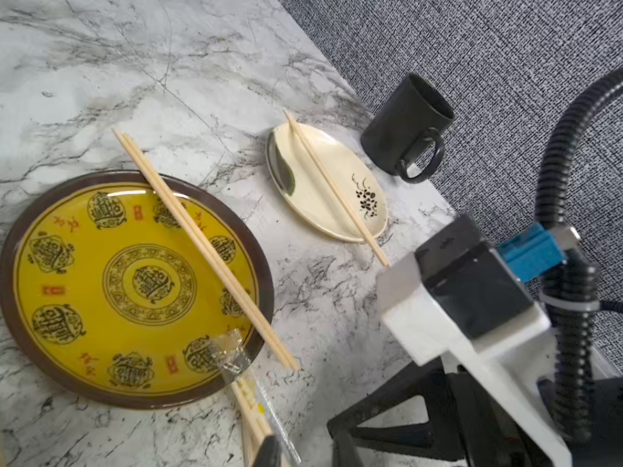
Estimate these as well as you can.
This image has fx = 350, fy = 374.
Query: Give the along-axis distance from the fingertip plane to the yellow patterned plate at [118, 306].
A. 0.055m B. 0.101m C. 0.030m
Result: B. 0.101m
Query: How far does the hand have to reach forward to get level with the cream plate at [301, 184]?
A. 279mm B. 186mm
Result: A. 279mm
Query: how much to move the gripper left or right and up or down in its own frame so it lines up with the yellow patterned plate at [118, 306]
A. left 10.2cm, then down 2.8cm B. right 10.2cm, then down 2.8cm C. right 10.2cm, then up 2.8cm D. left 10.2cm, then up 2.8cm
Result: A. left 10.2cm, then down 2.8cm
